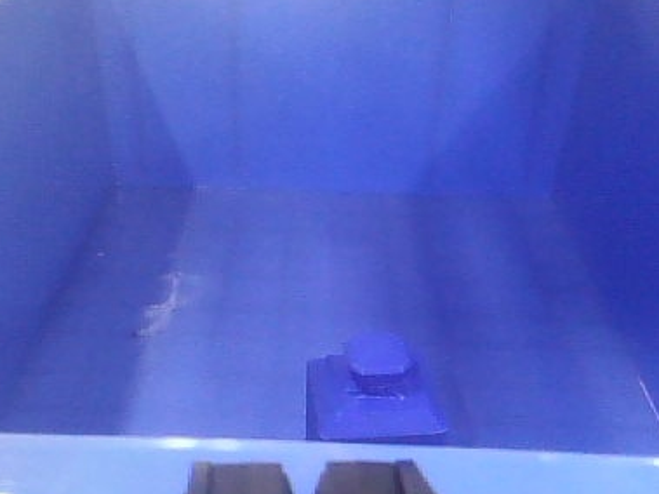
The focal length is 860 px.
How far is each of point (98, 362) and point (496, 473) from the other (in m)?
0.317

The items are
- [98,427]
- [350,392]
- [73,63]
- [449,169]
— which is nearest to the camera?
[350,392]

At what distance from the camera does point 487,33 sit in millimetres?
555

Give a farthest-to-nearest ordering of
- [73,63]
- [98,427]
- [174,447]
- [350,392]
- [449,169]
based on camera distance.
[449,169], [73,63], [98,427], [350,392], [174,447]

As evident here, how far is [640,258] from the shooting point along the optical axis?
44.7cm

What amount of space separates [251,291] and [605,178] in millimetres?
214

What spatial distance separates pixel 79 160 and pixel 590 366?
313mm

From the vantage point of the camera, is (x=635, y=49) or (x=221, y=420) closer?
(x=221, y=420)

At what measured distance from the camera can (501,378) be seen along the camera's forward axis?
0.431m

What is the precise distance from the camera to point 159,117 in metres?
0.579

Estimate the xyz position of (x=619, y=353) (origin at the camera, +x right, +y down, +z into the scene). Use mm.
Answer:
(151, 56, 450)

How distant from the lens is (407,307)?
0.484 metres

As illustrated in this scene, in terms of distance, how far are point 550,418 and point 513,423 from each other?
19 mm

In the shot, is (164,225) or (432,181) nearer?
(164,225)

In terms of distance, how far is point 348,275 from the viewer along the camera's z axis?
51.0 centimetres

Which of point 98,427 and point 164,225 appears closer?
point 98,427

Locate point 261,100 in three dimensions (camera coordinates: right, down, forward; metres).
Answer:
(-0.045, -0.097, 0.575)

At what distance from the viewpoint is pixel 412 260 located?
0.528 m

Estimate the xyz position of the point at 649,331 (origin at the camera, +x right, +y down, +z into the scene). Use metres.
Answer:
(0.158, 0.042, 0.430)

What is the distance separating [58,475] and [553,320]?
37.4cm

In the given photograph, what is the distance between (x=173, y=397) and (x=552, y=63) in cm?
32.5

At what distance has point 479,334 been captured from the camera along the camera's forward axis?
0.463 metres

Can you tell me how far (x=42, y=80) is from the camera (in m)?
0.451
